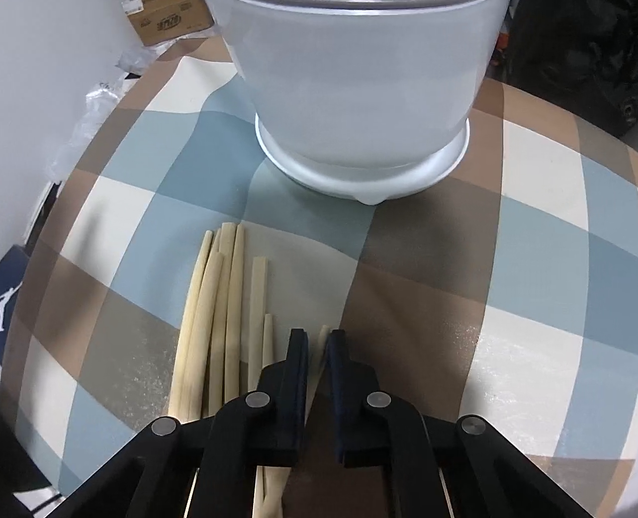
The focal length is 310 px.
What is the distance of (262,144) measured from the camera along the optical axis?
0.147m

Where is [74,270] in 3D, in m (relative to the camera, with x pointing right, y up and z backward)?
(-0.150, -0.007, -0.144)

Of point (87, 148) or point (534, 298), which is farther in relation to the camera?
point (87, 148)

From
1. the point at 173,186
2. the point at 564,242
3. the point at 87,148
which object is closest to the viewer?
the point at 564,242

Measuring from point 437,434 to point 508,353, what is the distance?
0.216 ft

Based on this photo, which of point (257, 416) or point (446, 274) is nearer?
point (257, 416)

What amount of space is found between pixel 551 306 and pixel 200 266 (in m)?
0.168

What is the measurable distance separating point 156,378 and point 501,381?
0.507 feet

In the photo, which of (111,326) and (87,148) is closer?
(111,326)

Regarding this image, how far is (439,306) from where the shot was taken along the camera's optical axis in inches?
4.73

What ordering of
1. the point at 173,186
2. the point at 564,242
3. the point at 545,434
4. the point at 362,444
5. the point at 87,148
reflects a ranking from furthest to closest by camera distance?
the point at 87,148, the point at 173,186, the point at 564,242, the point at 545,434, the point at 362,444

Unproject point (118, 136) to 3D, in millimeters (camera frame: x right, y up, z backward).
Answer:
(-147, 90, -176)

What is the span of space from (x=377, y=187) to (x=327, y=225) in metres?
0.028

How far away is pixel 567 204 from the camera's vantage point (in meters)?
0.128

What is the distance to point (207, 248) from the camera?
0.453ft

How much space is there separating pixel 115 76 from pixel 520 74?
110.7 cm

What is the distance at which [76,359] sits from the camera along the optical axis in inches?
4.97

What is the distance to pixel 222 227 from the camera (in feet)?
0.459

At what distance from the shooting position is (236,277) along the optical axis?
5.17 inches

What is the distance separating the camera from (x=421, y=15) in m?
0.047

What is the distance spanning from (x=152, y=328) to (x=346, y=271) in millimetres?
96

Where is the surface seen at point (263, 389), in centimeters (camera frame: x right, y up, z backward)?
(-1.7, -4.0, -8.7)

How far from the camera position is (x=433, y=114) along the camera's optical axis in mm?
83
